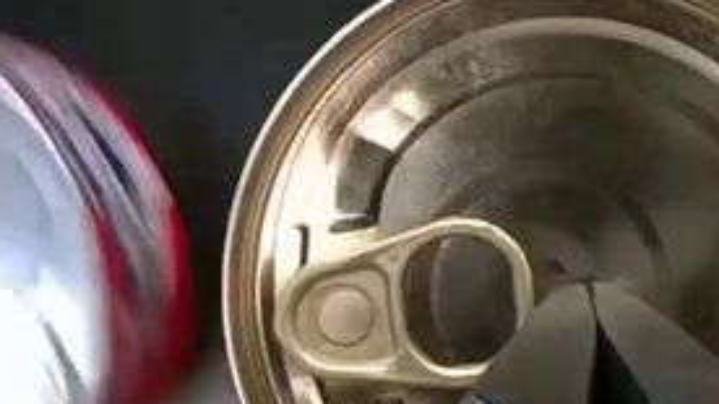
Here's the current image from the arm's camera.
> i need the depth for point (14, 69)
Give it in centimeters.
13.2 centimeters
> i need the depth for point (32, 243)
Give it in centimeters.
12.6 centimeters
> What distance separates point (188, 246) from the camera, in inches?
6.1 inches
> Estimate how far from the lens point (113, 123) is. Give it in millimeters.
144 millimeters
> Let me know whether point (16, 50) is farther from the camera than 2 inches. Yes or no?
Yes
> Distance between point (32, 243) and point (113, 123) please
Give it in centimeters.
2.6 centimeters
